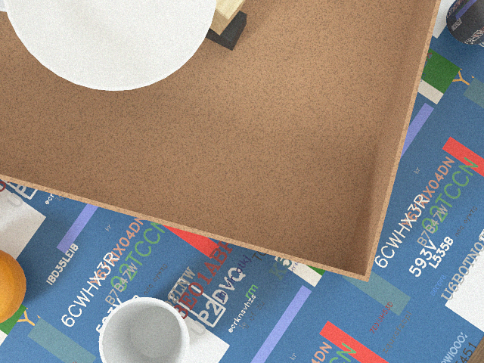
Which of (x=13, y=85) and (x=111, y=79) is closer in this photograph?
(x=111, y=79)

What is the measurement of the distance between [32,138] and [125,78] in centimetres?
14.8

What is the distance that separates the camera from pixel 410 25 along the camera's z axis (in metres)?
0.713

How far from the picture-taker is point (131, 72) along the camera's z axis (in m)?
0.635

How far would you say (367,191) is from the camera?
68.8 cm

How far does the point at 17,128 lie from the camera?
71.3cm

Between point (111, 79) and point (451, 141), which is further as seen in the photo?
point (451, 141)

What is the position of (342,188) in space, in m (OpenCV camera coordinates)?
(0.105, 0.007, 0.708)

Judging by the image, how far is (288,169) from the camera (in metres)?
0.710

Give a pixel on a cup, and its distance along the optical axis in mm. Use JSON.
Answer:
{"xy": [144, 333], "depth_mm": 692}

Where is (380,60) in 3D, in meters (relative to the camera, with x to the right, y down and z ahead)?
(0.147, -0.128, 0.721)

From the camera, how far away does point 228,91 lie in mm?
717

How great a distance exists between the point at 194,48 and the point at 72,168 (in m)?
0.193

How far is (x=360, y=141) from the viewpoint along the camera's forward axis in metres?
0.713

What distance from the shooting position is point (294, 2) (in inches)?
28.60

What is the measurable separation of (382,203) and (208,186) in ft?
0.637

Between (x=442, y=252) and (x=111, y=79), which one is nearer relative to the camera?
(x=111, y=79)

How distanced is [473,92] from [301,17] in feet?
0.651
